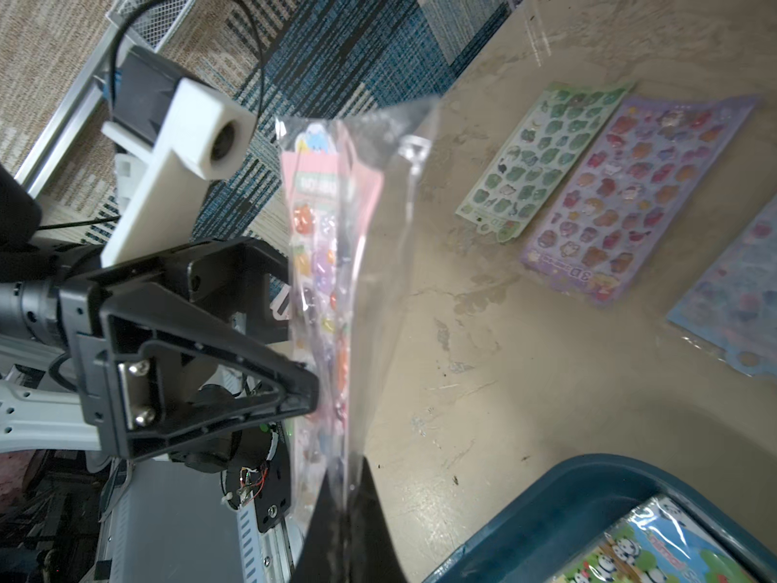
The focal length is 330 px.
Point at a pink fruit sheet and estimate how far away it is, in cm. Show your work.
Location: (653, 152)
Edges: (591, 147), (679, 209)
Size in the image = sqrt((679 - 591)**2 + (209 - 147)**2) = 108 px
Real size ~ 10.3 cm
Depth = focal length * real size / size in the image = 330 * 10.3 / 108 = 31.5 cm
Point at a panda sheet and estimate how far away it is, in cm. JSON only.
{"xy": [657, 547], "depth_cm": 19.9}
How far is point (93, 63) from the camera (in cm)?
42.2
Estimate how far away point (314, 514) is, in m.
0.071
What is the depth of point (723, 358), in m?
0.228
